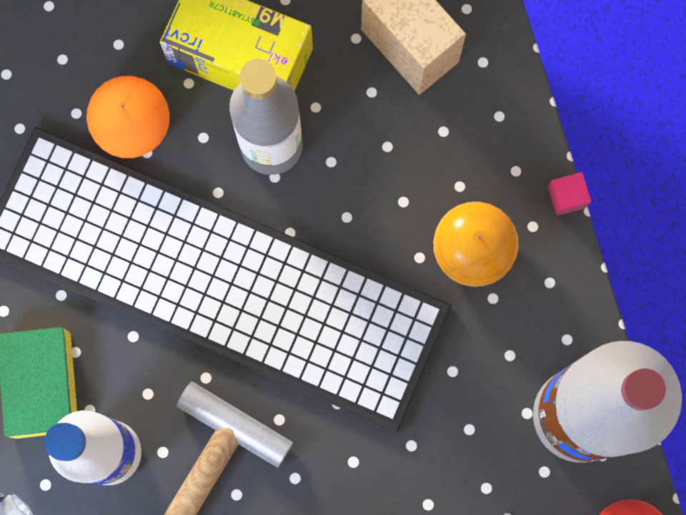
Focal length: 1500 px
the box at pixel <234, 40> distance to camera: 139 cm
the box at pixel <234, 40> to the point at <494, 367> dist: 39 cm
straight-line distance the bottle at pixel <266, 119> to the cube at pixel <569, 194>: 31 cm
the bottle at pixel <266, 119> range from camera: 128 cm
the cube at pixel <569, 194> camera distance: 141 cm
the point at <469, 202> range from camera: 139 cm
